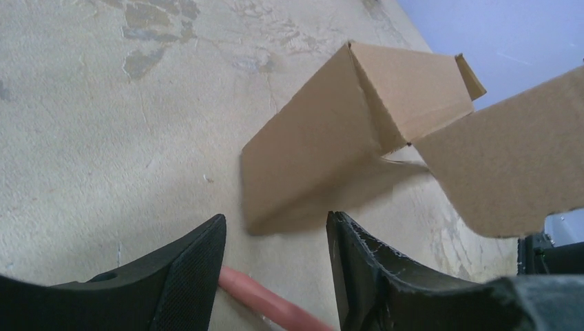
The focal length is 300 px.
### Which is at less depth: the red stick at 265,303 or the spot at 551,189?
spot at 551,189

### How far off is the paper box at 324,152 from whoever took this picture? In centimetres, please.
12.7

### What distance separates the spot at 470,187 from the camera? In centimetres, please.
8.9

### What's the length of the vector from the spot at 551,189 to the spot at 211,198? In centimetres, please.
14.0

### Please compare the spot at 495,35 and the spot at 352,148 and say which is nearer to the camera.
spot at 352,148

